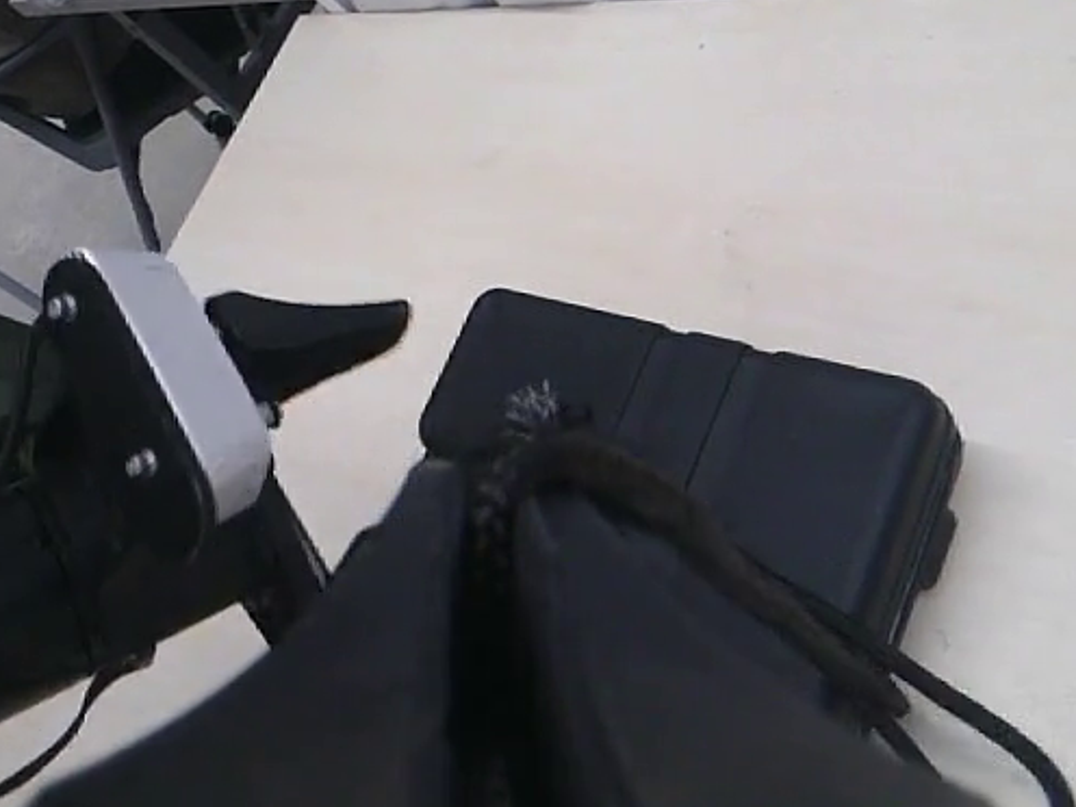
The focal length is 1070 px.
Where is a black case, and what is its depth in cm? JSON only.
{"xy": [825, 463], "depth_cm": 38.6}
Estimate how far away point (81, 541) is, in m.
0.296
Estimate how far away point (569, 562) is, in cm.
9.0
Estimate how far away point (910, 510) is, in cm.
36.5
